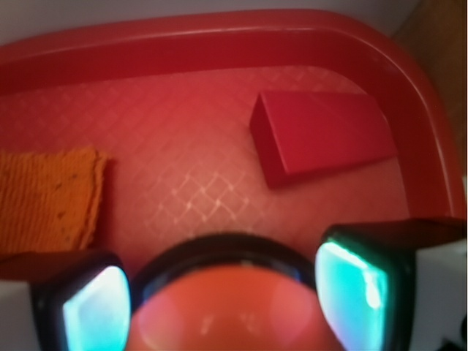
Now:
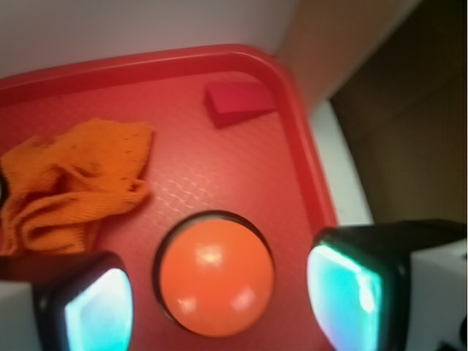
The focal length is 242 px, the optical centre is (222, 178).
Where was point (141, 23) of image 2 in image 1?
out of view
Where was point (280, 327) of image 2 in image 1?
out of view
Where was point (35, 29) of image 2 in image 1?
out of view
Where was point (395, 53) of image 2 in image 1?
out of view
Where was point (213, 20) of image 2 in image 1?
out of view
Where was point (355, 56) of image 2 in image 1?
out of view
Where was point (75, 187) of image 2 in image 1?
out of view
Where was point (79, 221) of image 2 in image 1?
out of view
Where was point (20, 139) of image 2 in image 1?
out of view
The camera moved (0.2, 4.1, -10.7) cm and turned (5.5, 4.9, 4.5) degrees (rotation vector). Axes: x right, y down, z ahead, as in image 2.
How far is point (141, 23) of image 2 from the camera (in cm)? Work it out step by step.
In image 1: out of view, so can't triangulate
Estimated depth ≈ 17.6 cm
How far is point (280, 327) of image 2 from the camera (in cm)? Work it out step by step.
In image 1: out of view, so can't triangulate
Estimated depth ≈ 17.6 cm
